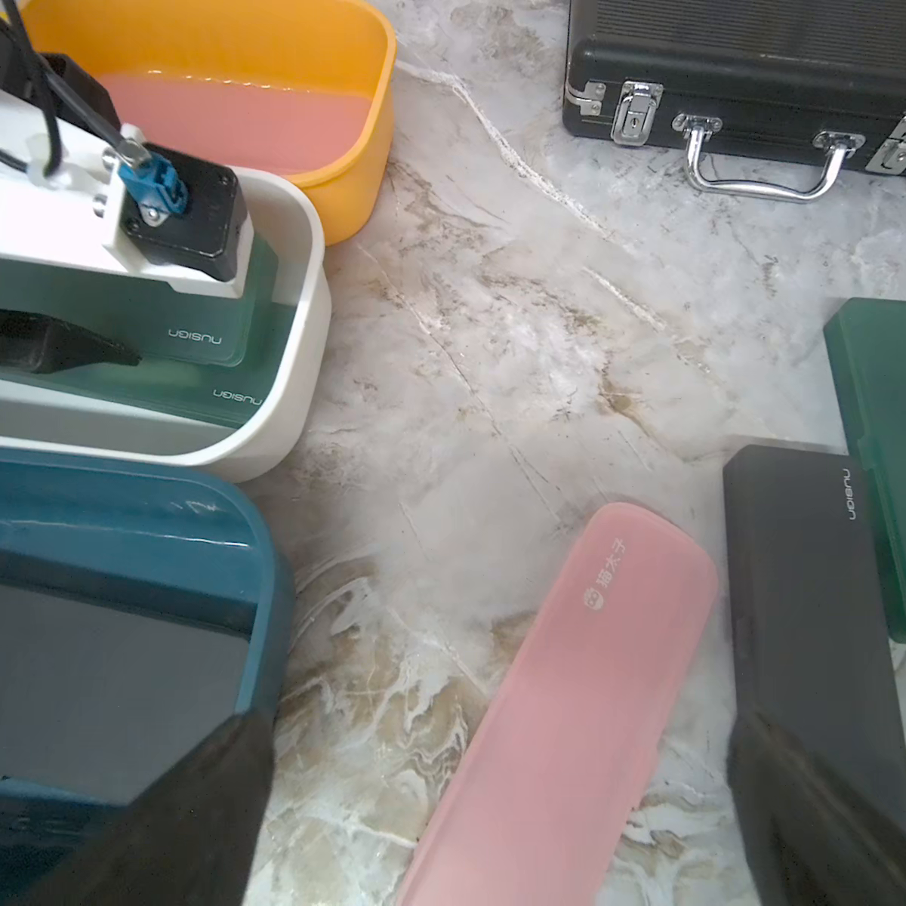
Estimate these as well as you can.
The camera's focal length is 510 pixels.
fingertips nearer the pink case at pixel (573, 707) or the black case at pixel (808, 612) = the pink case
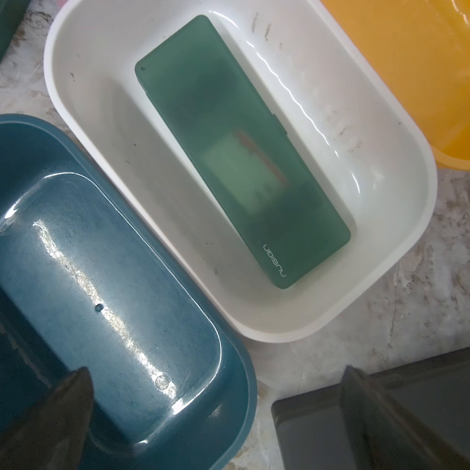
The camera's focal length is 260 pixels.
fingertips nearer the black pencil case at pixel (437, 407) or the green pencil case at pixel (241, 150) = the green pencil case
